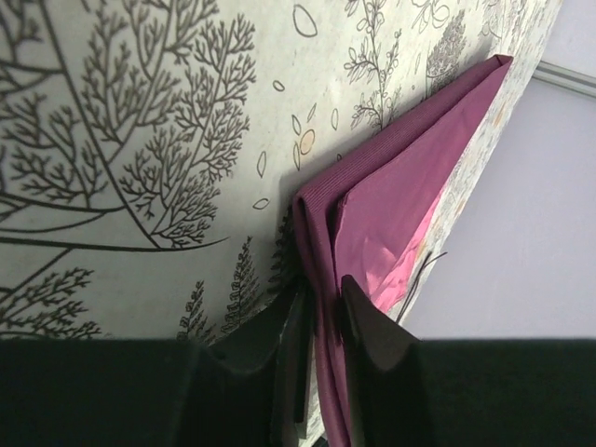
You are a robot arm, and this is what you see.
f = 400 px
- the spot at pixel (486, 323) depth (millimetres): 792
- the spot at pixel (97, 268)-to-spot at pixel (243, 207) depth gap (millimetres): 29
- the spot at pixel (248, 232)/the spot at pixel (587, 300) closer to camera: spot at pixel (248, 232)
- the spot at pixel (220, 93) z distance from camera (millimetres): 74
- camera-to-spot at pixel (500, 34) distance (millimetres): 283
